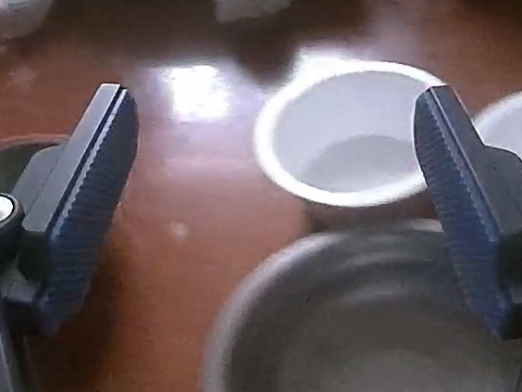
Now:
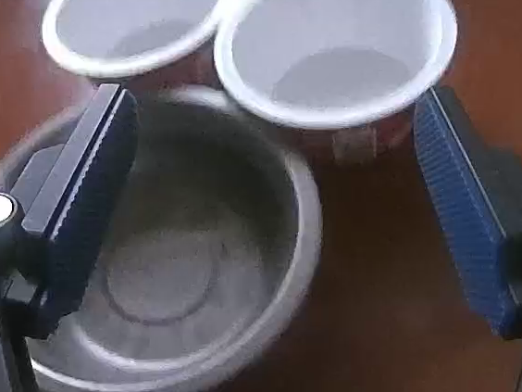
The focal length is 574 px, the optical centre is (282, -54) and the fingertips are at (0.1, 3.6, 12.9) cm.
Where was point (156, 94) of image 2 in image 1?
[396, 224]
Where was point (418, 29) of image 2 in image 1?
out of view
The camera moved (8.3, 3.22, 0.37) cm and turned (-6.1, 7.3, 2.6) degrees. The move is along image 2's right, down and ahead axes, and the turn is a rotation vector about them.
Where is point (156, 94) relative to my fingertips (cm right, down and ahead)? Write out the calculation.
Same point in image 1: (396, 224)
Lens distortion: too large to triangulate
Depth ≈ 25.2 cm
Right of the camera ≈ -5.7 cm
Down from the camera ≈ 6.7 cm
Offset = (right, down, depth) - fingertips = (-5.7, 6.7, 25.2) - (0.1, 3.6, 12.9) = (-5.8, 3.1, 12.3) cm
Between the fingers? no
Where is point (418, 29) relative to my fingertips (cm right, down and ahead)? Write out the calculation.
Same point in image 1: out of view, so can't triangulate
Depth ≈ 27.3 cm
Right of the camera ≈ 6.7 cm
Down from the camera ≈ 4.0 cm
Offset = (right, down, depth) - fingertips = (6.7, 4.0, 27.3) - (0.1, 3.6, 12.9) = (6.6, 0.4, 14.4) cm
Between the fingers? no
